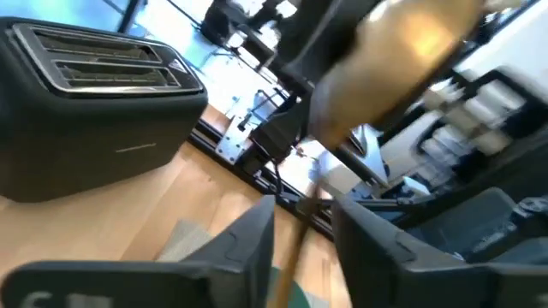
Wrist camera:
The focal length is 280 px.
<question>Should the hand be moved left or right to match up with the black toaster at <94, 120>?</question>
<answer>left</answer>
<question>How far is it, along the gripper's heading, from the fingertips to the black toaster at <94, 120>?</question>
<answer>around 183 mm</answer>
